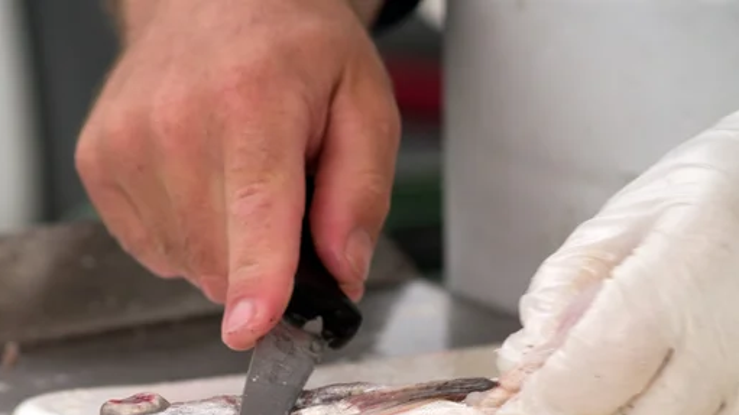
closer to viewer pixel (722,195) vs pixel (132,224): pixel (722,195)
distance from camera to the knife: 31.6 inches
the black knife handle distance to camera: 33.3 inches
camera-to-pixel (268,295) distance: 31.3 inches
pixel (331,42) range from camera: 34.8 inches
